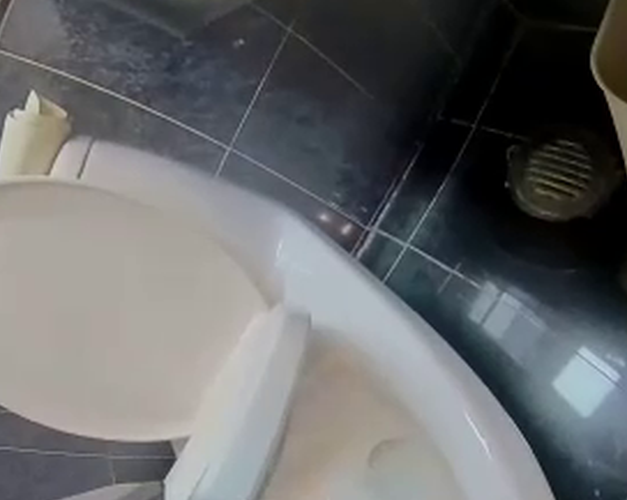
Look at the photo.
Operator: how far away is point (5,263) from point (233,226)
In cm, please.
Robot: 27.4 cm
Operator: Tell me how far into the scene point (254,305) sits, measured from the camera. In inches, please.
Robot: 16.0 in
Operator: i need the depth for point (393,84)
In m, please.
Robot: 0.748 m
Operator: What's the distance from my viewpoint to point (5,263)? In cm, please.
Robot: 28.4 cm
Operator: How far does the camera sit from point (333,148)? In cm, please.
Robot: 73.0 cm
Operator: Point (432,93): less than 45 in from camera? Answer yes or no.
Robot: yes
